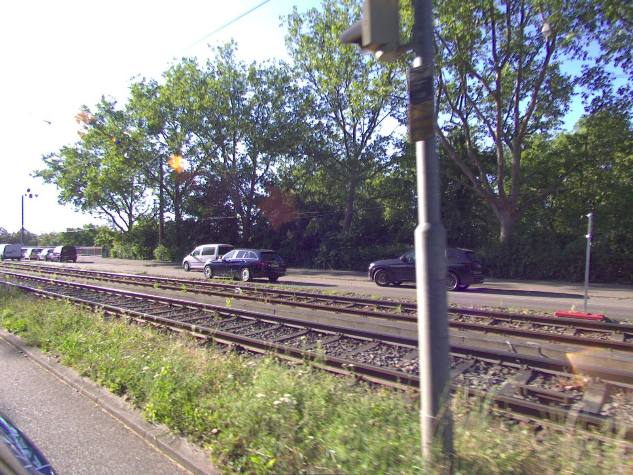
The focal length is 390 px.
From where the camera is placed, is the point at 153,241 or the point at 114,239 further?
the point at 114,239

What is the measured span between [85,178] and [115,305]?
1469 inches

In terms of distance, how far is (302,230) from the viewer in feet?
94.7

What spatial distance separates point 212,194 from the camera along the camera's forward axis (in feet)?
113

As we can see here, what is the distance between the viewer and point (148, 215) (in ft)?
167

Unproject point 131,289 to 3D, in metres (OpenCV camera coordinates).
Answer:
(-6.78, 1.85, 14.66)

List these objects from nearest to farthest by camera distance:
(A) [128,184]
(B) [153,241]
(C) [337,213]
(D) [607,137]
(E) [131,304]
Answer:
(E) [131,304], (D) [607,137], (C) [337,213], (A) [128,184], (B) [153,241]

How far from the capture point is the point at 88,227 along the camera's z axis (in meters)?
72.9

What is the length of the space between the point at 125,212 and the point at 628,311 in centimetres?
5121

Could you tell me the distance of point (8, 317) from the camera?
764cm

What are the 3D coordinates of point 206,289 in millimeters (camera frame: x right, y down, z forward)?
(-3873, 1798, 14022)

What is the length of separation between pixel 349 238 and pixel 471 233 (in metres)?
7.91

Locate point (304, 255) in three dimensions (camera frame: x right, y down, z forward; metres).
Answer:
(-0.86, 1.23, 27.90)

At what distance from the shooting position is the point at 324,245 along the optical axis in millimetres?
26753

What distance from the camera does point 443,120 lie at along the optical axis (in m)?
2.03

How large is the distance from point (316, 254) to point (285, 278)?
12.5m

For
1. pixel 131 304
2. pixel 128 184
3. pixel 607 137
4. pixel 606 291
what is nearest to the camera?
pixel 131 304

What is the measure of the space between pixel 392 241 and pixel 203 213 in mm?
16185

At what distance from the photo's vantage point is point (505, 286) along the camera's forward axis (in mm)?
16698

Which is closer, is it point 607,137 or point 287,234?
point 607,137

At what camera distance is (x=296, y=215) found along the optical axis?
29501 mm

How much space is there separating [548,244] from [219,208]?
84.8 feet
